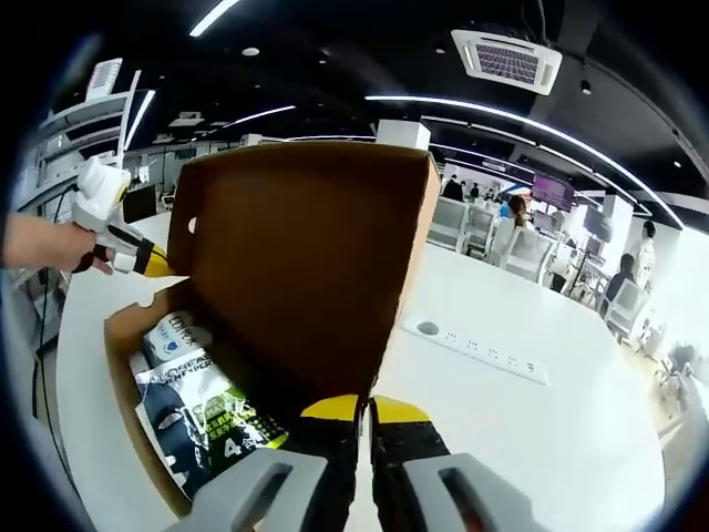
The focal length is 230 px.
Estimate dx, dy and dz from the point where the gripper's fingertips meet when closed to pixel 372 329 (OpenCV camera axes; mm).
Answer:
(-6, -26, 23)

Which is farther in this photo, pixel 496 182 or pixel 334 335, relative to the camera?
pixel 496 182

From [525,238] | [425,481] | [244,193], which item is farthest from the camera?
[525,238]

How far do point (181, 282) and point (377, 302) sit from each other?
0.914 feet

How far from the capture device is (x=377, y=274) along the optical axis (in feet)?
0.480

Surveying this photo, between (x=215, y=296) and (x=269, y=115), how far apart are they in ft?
20.006

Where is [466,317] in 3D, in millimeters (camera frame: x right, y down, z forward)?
(214, 67, 452)

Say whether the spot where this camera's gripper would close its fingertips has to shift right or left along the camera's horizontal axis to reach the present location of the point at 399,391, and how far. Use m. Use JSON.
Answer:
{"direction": "right", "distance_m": 0.033}

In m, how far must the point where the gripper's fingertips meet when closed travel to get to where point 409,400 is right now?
0.165

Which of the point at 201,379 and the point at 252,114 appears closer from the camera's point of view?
the point at 201,379

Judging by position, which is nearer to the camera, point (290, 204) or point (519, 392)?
point (290, 204)

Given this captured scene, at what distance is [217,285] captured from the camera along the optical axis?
22.8 centimetres

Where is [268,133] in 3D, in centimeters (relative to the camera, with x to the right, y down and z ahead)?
(-262.2, -417.6, 504.6)

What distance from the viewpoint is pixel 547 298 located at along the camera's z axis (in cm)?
62.1

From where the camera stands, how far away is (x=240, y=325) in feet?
0.696

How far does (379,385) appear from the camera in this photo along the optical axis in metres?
0.280

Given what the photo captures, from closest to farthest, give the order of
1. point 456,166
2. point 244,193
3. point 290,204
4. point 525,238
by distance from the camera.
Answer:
point 290,204 < point 244,193 < point 525,238 < point 456,166

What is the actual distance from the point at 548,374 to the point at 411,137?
16.068ft

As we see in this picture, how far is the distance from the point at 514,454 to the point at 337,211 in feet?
1.060

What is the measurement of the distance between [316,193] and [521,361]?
41.8cm

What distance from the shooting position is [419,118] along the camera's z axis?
404.0cm

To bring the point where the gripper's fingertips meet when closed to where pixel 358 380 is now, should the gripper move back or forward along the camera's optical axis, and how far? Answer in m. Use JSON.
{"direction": "forward", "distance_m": 0.028}

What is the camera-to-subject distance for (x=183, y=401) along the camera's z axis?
5.14 inches

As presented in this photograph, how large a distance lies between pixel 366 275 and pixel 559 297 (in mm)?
898

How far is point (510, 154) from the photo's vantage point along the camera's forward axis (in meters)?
4.076

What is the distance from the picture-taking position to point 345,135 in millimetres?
5170

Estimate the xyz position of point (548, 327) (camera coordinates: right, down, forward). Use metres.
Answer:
(0.472, 0.107, 0.454)
